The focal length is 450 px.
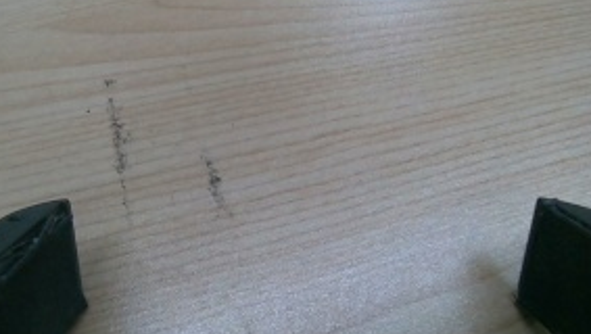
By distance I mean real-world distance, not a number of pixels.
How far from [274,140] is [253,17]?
0.042 metres

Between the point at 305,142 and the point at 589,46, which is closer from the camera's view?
the point at 305,142

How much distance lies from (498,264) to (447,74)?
52mm

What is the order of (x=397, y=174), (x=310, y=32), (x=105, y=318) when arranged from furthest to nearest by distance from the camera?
(x=310, y=32), (x=397, y=174), (x=105, y=318)

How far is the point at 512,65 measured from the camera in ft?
0.424

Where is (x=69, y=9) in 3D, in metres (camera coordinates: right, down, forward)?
(-0.066, -0.046, 0.128)

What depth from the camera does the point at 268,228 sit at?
0.100 meters

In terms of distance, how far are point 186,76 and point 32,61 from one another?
43mm

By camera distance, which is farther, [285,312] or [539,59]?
[539,59]

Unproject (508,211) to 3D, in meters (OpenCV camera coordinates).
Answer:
(0.048, 0.010, 0.107)

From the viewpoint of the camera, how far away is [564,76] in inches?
5.08

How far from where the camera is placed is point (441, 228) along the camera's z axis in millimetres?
103

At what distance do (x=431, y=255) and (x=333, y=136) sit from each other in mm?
36

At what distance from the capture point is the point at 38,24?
124mm

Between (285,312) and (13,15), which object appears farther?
(13,15)

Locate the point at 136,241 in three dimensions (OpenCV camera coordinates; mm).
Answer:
(-35, 16, 95)

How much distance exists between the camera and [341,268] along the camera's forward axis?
0.317 feet

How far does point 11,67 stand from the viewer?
116mm

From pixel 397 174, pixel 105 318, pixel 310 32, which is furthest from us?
pixel 310 32

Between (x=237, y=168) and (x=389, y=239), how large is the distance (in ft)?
0.125

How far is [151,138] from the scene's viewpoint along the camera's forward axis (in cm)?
10.9

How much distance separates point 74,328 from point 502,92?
0.117m

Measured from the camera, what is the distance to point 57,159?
104 millimetres
